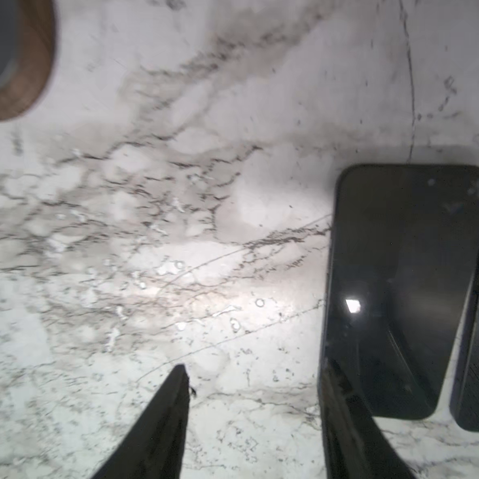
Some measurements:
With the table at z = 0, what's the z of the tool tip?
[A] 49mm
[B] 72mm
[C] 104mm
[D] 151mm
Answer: [B]
